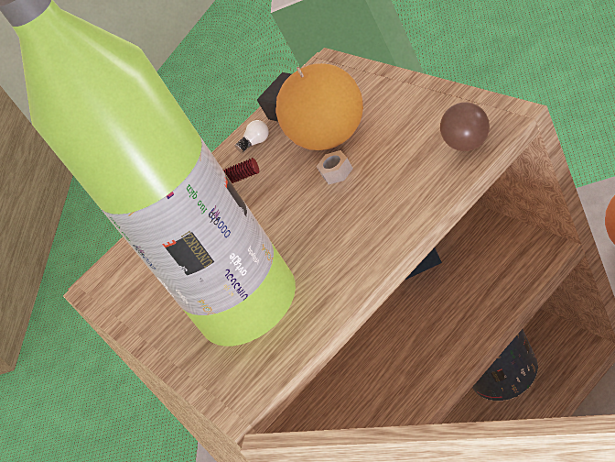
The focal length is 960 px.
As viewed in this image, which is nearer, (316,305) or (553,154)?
(316,305)

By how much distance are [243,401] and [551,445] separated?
0.757ft

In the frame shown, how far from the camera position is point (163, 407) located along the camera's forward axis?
2437 mm

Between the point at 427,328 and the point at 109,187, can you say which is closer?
the point at 109,187

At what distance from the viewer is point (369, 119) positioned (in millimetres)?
879

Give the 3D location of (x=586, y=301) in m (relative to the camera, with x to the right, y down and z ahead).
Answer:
(0.278, 0.070, 0.956)

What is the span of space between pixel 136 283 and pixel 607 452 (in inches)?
17.59

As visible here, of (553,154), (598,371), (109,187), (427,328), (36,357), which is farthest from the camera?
(36,357)

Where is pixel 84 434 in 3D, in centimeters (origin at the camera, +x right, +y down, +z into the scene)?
(-58.2, 53.2, 249.3)

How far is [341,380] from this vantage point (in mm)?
890

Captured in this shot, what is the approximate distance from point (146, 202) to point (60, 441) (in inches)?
79.83

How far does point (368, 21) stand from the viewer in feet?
6.965

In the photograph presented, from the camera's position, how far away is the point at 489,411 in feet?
3.242

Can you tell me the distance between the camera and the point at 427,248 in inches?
29.49

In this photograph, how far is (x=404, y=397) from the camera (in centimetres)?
84.6

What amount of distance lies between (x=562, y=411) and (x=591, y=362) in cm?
6.2

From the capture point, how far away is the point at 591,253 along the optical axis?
2.930 ft
